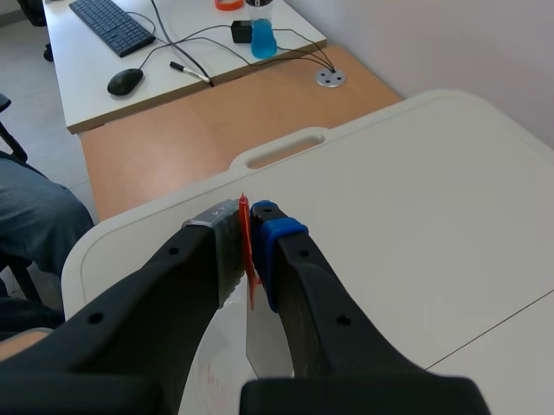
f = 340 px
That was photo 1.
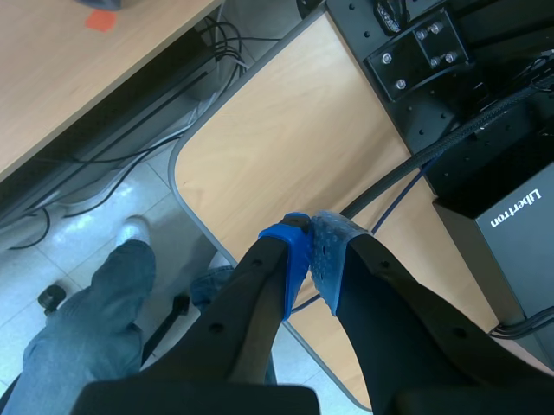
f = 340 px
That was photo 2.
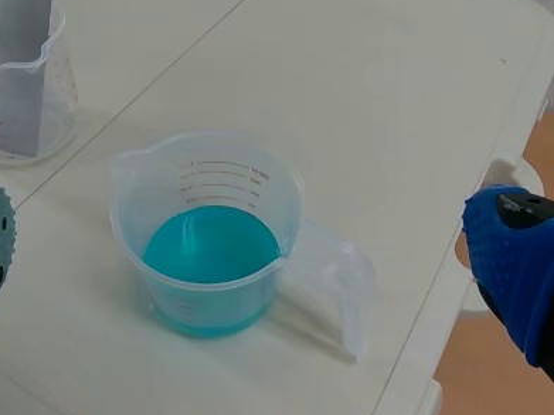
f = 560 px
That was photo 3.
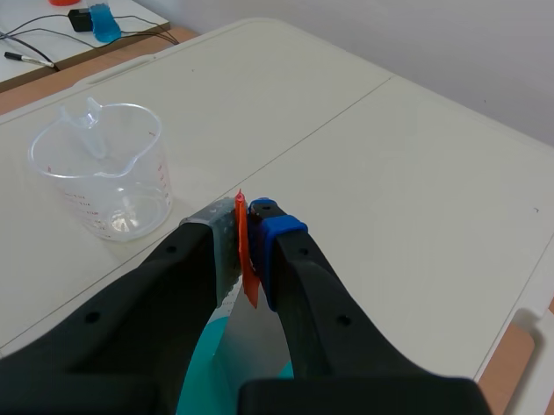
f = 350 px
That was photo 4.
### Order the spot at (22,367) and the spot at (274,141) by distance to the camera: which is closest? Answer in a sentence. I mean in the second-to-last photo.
Looking at the spot at (22,367) and the spot at (274,141), what sits nearer the lens is the spot at (22,367).

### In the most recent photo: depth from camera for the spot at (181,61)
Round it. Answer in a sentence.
Relative to the camera, the spot at (181,61) sits at a depth of 49 cm.

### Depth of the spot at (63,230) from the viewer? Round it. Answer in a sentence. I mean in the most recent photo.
As far as I can tell, the spot at (63,230) is 31 cm from the camera.

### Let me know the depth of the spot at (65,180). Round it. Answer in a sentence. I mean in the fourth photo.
The scene depth at the spot at (65,180) is 23 cm.

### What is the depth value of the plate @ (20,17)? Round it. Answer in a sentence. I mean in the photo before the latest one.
In camera coordinates, the plate @ (20,17) has a depth of 35 cm.

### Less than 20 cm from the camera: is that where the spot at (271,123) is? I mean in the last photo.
no

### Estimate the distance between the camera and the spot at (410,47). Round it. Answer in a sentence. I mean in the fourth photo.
The spot at (410,47) appears at a camera distance of 58 cm.

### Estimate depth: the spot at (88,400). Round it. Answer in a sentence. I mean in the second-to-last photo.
From where the picture was taken, the spot at (88,400) is about 30 cm away.

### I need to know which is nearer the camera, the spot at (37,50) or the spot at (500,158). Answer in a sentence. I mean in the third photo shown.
Looking at the spot at (37,50) and the spot at (500,158), the camera sits closer to the spot at (37,50).

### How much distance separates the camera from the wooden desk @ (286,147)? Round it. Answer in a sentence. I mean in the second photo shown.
Looking through the camera, the wooden desk @ (286,147) is about 37 cm away.

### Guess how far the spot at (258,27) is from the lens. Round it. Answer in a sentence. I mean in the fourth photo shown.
Seen from the camera, the spot at (258,27) lies at a depth of 56 cm.

